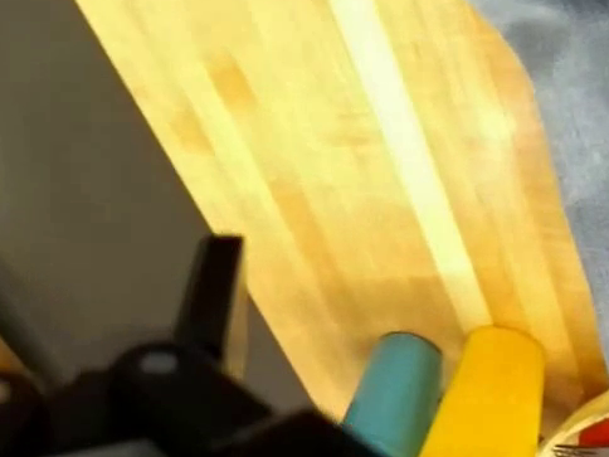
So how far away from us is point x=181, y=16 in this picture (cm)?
The camera is 56.4 cm from point x=181, y=16.

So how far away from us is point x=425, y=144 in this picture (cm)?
The camera is 56.8 cm from point x=425, y=144.

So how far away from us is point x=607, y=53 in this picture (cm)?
The camera is 44.7 cm from point x=607, y=53.

